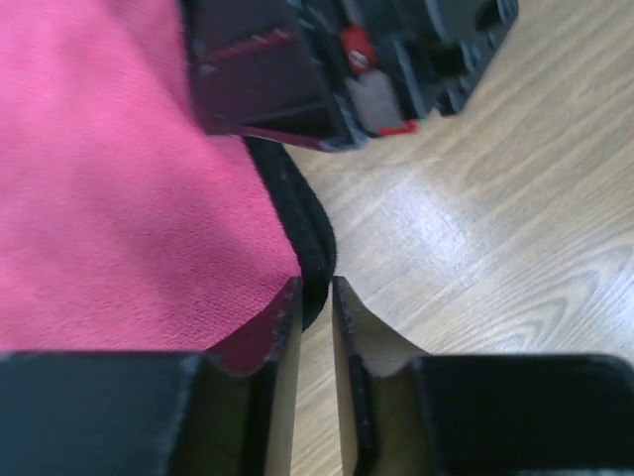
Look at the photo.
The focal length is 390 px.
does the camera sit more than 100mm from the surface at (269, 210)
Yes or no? yes
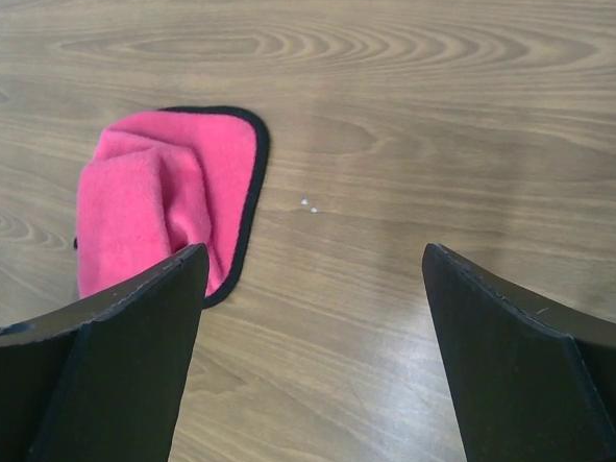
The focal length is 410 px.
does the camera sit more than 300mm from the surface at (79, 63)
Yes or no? yes
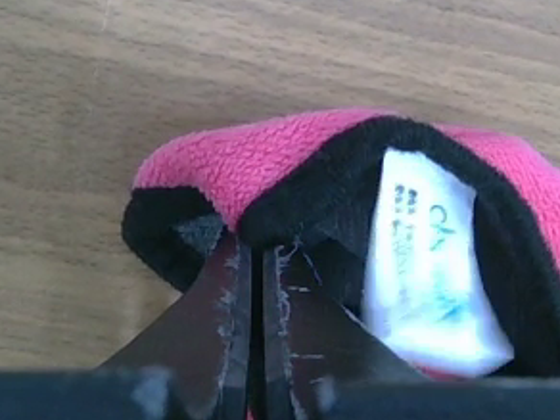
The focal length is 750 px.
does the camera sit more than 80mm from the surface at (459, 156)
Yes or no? yes
